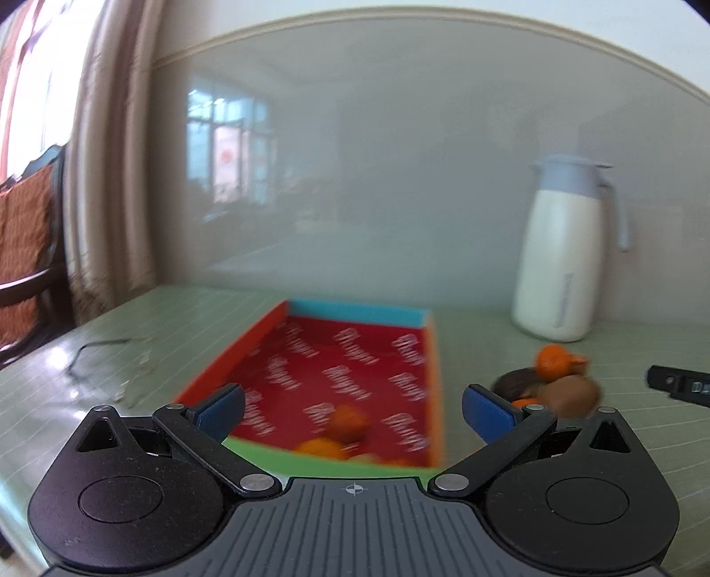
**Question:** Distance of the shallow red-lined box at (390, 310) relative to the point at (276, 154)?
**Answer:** Approximately 14.6 inches.

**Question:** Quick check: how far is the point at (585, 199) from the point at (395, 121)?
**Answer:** approx 12.4 inches

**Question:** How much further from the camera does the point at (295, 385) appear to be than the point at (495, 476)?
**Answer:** By about 9.6 inches.

